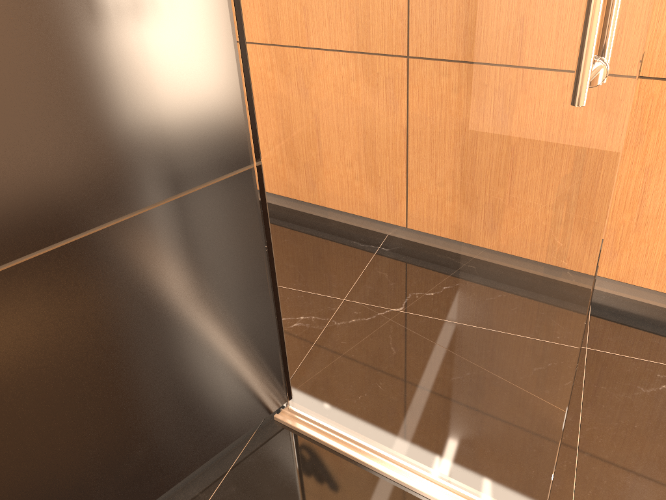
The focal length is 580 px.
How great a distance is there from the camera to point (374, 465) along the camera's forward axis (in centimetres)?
179

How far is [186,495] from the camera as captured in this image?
1.76 m

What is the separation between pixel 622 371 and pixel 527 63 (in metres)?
1.50

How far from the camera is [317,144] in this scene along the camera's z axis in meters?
1.37

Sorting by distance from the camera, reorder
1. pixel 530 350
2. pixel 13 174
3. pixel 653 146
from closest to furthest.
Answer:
pixel 13 174, pixel 530 350, pixel 653 146

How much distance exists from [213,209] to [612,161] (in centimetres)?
93

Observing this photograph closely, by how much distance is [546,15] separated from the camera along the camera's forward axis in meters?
0.96

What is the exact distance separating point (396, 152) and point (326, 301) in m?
0.53

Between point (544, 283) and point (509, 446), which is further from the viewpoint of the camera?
point (509, 446)

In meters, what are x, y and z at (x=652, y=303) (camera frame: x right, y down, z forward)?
(1.33, 0.22, 2.41)

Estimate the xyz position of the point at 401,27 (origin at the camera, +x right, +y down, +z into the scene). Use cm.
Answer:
(13, -43, 111)

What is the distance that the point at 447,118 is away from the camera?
1.15 m

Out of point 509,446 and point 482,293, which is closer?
point 482,293

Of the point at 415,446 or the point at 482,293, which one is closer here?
the point at 482,293

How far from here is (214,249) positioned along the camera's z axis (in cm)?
153

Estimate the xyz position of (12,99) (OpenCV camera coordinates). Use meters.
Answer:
(-0.59, -0.28, 1.07)

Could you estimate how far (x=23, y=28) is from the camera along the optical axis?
104cm

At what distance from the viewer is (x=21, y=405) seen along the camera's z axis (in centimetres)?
129

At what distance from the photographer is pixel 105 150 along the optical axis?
1.23m

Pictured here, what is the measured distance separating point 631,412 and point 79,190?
182 centimetres

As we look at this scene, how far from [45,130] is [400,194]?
2.44 feet

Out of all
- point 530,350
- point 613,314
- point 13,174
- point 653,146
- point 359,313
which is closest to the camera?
point 13,174

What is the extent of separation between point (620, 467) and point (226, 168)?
57.6 inches
